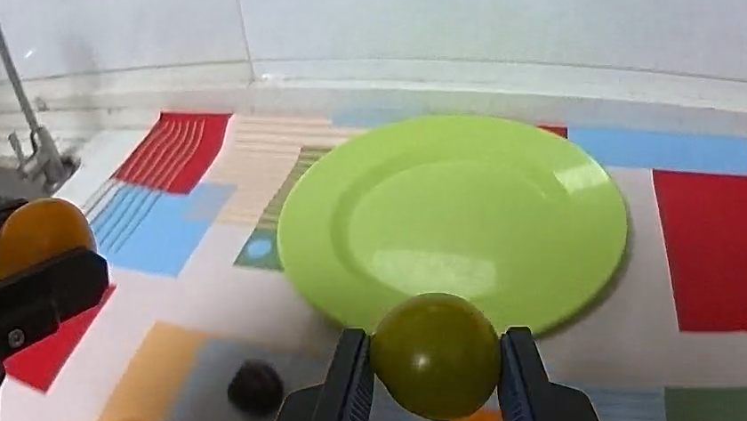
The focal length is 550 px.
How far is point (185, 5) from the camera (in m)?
0.433
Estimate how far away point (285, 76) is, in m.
0.461
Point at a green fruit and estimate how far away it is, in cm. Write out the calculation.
Location: (434, 349)
Endpoints: (400, 304), (478, 408)
Size in pixels = sqrt((478 - 400)^2 + (408 - 304)^2) = 130 px
Actual size ≈ 2.7 cm
Depth = focal length * actual size / size in pixels = 550 * 2.7 / 130 = 11.4 cm
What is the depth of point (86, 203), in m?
0.384
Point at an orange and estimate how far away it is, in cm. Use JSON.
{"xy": [44, 229], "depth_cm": 12.7}
